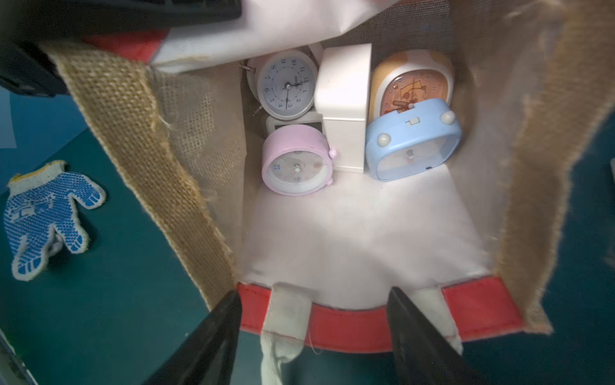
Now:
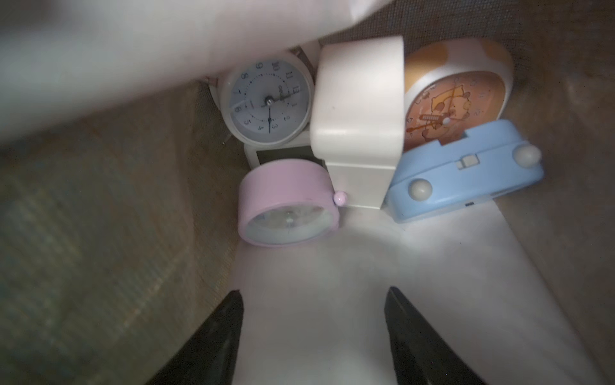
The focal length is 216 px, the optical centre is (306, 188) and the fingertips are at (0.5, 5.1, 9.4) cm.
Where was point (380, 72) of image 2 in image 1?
[357, 61]
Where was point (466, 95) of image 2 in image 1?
[423, 88]
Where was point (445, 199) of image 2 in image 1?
[399, 145]
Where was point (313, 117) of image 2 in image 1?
[316, 89]
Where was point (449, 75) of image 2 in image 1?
[409, 71]
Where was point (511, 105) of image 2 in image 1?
[456, 97]
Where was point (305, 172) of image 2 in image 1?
[310, 133]
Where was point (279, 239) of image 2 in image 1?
[289, 189]
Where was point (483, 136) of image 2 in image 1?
[424, 107]
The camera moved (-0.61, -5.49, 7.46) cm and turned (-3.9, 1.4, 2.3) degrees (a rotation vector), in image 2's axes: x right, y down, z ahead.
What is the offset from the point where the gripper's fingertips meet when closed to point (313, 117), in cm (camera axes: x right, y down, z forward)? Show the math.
In image 1: (316, 89)
Lens distortion: small, but non-square pixels can throw off triangulation
Estimated depth ≈ 10.6 cm
Right of the camera ≈ 0.4 cm
Down from the camera ≈ -3.2 cm
Offset = (right, down, depth) − fingertips = (0.4, -3.2, 10.6) − (0.5, 5.1, 9.4) = (-0.1, -8.3, 1.2) cm
Between the fingers? no
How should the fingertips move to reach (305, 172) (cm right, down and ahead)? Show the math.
In image 1: (310, 133)
Lens distortion: small, but non-square pixels can throw off triangulation
Estimated depth ≈ 16.2 cm
Right of the camera = (x − centre x) × depth / focal length = (305 − 306) × 16.2 / 216 = -0.1 cm
Down from the camera = (y − centre y) × depth / focal length = (172 − 188) × 16.2 / 216 = -1.2 cm
Offset = (right, down, depth) − fingertips = (-0.1, -1.2, 16.2) − (0.5, 5.1, 9.4) = (-0.6, -6.3, 6.8) cm
Between the fingers? no
